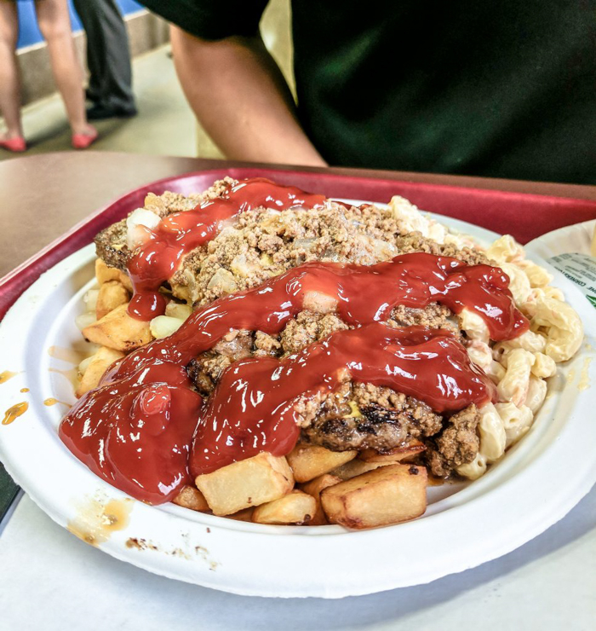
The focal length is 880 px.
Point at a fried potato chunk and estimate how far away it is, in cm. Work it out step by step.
Location: (377, 497)
Edge pixels: (323, 509), (426, 486)
Apparent size = sqrt((426 - 323)**2 + (509 - 486)**2) = 106 px
True size ~ 3.7 cm
Distance = focal length * true size / apparent size = 880 * 3.7 / 106 = 30.7 cm
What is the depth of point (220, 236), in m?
0.392
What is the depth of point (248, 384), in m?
0.327
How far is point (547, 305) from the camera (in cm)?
37.9
